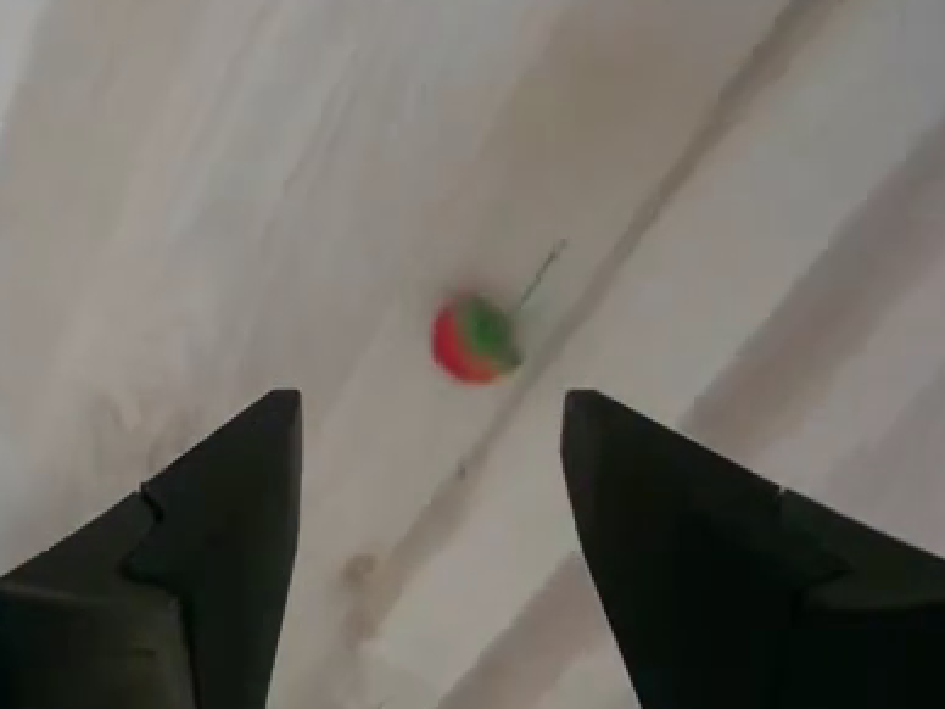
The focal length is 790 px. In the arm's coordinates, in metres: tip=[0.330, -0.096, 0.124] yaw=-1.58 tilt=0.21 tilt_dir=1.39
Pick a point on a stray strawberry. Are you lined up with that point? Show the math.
Stray strawberry: at (476, 337)
Going straight down, the gripper lands at: (497, 224)
Error right in the picture: about -0.004 m
Error up in the picture: about -0.031 m
Picture right, in the arm's axes = (cos(yaw), sin(yaw)) = (cos(-1.58), sin(-1.58)) = (-0.009, -1.000)
Picture up, in the arm's axes = (-sin(yaw), cos(yaw)) = (1.000, -0.009)
Move = error right * picture right + error up * picture up = -0.004 * (-0.009, -1.000) + (-0.031) * (1.000, -0.009) = (-0.031, 0.004) m
New position = tip + move = (0.330, -0.096) + (-0.031, 0.004) = (0.299, -0.092) m
Distance to move = sqrt((-0.031)^2 + 0.004^2) = 0.031 m
Lined up (within 0.02 m)? 0.031 >= 0.02, so no
